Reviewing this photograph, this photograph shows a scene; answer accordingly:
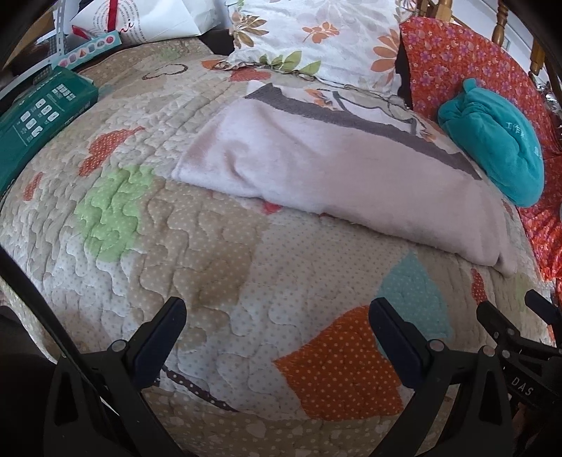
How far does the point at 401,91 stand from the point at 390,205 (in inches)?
19.94

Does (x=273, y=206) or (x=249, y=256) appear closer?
(x=249, y=256)

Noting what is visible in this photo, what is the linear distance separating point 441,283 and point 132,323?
24.2cm

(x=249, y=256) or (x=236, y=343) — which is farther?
(x=249, y=256)

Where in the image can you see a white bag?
(147, 21)

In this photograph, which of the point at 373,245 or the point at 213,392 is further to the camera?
the point at 373,245

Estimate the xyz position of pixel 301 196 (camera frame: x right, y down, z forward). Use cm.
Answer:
(1.7, -2.8, 15.2)

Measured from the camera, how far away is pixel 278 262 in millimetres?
141

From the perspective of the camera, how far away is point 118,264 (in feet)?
0.391

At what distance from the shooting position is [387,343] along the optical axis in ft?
0.261

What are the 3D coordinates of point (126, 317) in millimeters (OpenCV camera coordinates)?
(-99, 54, 107)

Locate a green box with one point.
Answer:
[35,116]

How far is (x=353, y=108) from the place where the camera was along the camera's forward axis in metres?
0.318

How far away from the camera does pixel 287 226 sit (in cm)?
15.8

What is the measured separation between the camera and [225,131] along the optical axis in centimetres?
18.4

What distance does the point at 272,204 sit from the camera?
0.170 metres

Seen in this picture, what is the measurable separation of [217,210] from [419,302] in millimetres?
173

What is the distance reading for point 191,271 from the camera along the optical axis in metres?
0.128

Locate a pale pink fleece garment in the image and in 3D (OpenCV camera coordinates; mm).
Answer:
(337, 175), at (48, -49, 168)

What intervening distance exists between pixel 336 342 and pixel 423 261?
109mm
